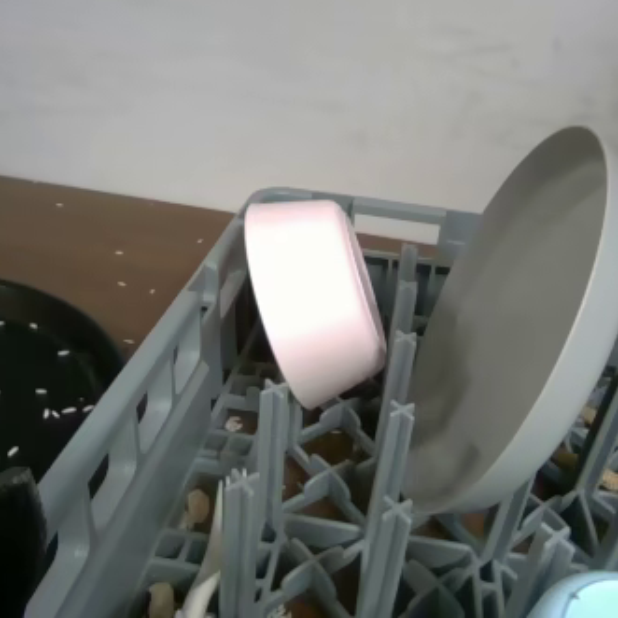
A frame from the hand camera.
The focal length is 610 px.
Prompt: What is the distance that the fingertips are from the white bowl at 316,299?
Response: 20 cm

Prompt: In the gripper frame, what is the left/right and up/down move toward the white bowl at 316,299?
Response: left 1 cm, then down 6 cm

